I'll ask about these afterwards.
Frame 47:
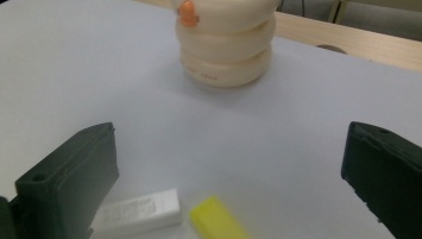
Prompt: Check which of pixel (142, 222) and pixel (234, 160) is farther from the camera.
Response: Pixel (234, 160)

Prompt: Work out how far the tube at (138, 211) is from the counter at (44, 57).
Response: 27.8 cm

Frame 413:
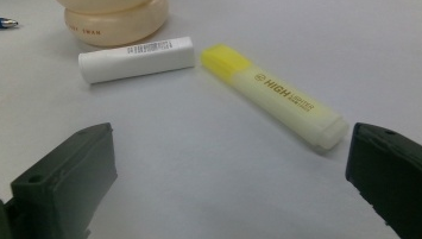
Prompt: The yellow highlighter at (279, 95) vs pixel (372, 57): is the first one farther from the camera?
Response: Nope

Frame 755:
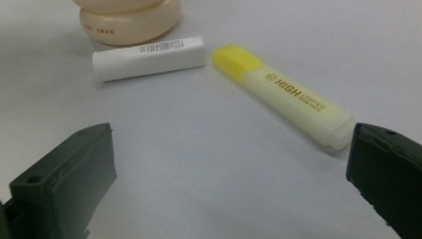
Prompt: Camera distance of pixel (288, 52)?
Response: 22.1 cm

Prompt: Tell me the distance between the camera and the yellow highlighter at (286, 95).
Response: 16.4 cm

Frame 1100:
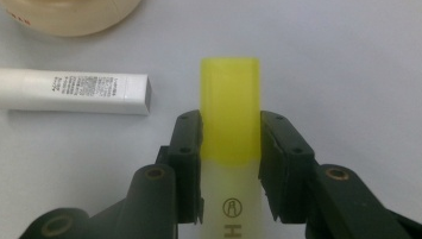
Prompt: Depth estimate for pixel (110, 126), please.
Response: 15.5 cm

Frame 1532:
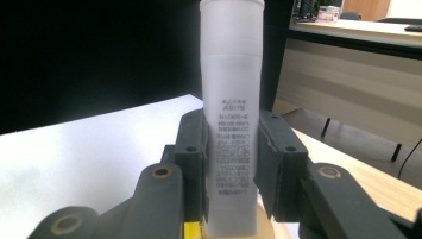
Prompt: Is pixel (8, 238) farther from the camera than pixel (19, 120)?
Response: Nope

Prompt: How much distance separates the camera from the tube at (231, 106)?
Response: 7.7 cm

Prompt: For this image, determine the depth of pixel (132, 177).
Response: 32.1 cm

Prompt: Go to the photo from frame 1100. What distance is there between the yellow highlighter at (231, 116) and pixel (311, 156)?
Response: 3.0 cm

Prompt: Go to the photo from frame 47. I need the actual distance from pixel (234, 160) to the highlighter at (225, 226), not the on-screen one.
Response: 6.2 cm

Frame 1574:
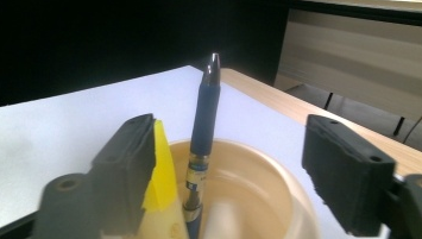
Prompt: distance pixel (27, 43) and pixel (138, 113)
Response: 53.7 cm

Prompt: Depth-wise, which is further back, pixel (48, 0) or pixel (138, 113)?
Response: Pixel (48, 0)

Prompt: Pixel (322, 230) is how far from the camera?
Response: 21.0 cm

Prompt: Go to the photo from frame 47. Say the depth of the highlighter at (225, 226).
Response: 17.0 cm

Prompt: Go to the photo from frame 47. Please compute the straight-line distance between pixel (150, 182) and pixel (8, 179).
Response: 12.5 cm

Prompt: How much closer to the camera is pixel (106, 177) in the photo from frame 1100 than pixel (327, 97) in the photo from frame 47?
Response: 11.6 cm

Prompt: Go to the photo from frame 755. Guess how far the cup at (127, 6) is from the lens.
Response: 21.8 cm

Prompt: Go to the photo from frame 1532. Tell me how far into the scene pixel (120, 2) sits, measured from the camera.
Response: 80.5 cm

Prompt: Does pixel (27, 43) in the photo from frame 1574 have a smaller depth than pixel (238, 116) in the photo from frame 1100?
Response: Nope

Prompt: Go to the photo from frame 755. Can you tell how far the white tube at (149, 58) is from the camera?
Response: 19.9 cm

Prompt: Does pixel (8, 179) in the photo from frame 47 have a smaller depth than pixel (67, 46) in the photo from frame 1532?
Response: Yep

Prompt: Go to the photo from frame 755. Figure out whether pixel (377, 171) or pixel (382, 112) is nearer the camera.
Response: Pixel (377, 171)

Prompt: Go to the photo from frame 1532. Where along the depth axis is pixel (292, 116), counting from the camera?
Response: 201.5 cm

